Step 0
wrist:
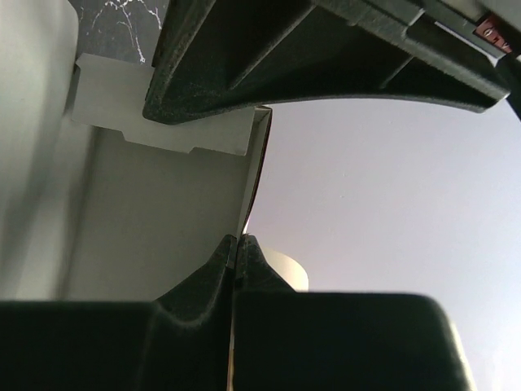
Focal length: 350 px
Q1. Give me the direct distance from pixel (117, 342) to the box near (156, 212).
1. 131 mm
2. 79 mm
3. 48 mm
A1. 1. 131 mm

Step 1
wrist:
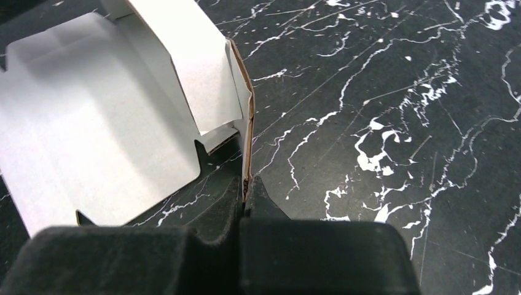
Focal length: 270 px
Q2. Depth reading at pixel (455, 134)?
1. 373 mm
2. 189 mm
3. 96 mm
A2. 2. 189 mm

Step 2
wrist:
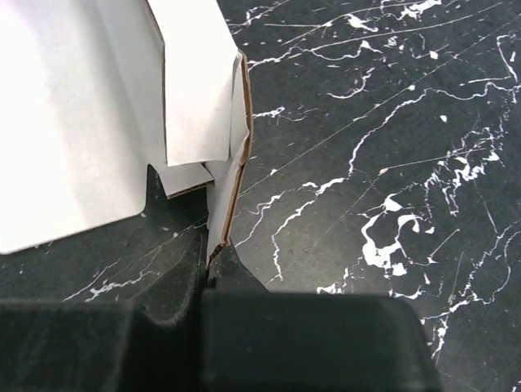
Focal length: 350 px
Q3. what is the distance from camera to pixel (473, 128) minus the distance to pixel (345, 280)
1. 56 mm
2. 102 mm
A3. 1. 56 mm

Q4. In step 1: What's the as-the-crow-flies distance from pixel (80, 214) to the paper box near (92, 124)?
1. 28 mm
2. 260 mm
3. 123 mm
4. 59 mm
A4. 4. 59 mm

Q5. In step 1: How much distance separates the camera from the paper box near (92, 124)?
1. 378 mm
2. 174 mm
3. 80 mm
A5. 2. 174 mm

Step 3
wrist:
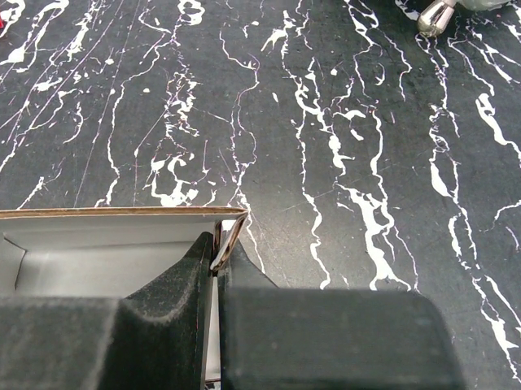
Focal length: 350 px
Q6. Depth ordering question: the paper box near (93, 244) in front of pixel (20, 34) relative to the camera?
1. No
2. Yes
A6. 2. Yes

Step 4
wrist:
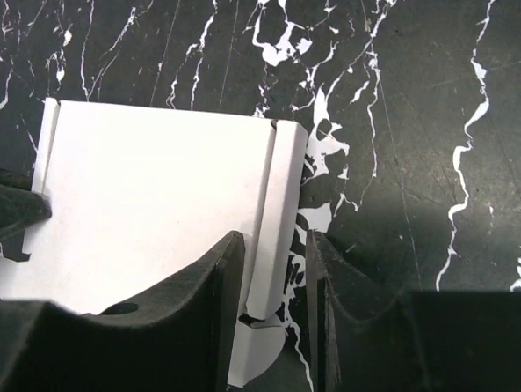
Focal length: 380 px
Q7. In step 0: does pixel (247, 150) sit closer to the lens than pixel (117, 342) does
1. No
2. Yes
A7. 1. No

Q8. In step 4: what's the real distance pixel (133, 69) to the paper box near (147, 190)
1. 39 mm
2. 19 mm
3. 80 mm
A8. 3. 80 mm

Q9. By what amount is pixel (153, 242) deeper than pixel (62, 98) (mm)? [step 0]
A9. 22 mm.

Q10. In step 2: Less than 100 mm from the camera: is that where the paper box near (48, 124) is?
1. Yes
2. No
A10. 2. No

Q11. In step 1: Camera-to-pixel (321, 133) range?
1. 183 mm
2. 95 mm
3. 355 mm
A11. 1. 183 mm

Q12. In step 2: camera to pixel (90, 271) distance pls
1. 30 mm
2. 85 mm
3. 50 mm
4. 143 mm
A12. 4. 143 mm

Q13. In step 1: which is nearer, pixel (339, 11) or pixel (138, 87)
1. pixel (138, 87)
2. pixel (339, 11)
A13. 1. pixel (138, 87)

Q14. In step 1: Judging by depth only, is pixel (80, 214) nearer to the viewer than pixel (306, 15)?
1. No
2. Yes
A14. 2. Yes

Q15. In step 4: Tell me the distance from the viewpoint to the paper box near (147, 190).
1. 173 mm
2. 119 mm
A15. 1. 173 mm

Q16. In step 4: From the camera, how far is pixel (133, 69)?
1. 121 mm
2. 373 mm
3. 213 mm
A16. 3. 213 mm

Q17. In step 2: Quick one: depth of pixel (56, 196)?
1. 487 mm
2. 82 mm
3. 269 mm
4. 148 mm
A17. 4. 148 mm

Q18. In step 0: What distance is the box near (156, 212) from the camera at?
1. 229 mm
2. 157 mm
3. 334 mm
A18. 2. 157 mm

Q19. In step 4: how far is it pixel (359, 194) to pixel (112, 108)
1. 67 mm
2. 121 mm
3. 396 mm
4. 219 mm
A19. 2. 121 mm

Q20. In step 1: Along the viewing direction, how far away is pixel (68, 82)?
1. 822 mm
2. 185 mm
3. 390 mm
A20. 2. 185 mm

